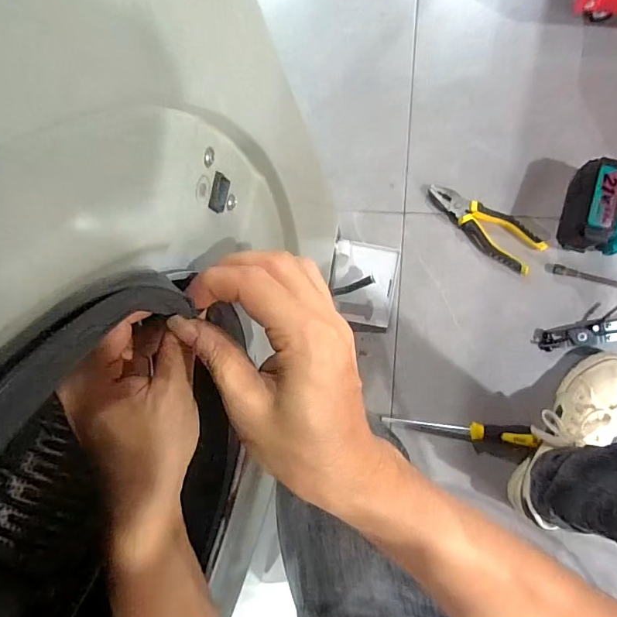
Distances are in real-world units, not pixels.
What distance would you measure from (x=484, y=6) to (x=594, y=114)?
0.219m

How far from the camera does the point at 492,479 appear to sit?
0.611 metres

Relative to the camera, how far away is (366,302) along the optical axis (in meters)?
0.645

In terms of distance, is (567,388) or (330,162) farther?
(330,162)

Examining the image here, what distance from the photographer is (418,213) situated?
2.113ft

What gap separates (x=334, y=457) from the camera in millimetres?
197

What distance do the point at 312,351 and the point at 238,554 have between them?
0.353m

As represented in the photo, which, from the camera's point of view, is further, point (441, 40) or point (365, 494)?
point (441, 40)

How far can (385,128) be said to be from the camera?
64.9 cm

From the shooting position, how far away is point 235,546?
0.440 meters

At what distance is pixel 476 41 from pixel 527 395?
20.35 inches

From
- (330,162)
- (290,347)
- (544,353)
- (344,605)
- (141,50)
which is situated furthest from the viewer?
(330,162)

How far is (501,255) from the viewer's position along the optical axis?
24.14 inches

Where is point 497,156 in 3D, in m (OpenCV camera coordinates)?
(0.275, -0.217, 0.618)

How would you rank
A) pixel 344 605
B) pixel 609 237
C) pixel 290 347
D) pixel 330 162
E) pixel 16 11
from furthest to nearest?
pixel 330 162
pixel 609 237
pixel 344 605
pixel 290 347
pixel 16 11

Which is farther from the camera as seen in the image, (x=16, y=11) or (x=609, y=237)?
(x=609, y=237)

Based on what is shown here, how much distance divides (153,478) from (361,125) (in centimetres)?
58.3

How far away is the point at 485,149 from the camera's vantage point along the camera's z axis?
622 mm

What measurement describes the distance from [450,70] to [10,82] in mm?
670

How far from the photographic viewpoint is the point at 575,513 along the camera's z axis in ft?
1.480

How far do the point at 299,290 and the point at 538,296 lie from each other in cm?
52.6

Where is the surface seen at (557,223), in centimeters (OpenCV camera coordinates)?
(35.7, -12.0, 59.9)

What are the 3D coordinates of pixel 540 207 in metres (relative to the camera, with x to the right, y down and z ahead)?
(0.334, -0.143, 0.603)
